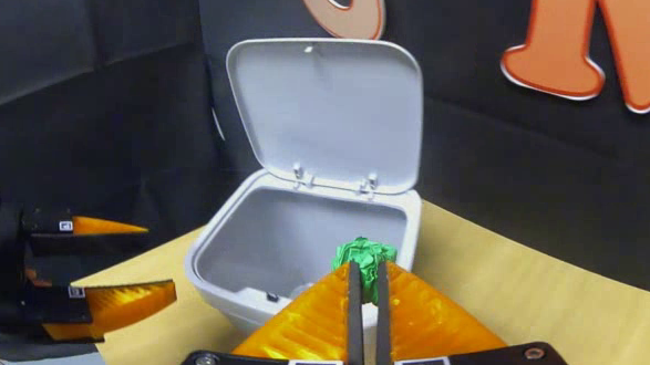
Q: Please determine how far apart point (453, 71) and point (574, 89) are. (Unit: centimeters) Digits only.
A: 17
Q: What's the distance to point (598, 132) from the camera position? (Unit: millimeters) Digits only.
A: 379
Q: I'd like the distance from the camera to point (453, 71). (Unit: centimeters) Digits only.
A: 45
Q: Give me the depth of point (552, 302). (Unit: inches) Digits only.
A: 20
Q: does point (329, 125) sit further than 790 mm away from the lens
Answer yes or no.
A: no
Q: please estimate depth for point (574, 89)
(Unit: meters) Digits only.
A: 0.34
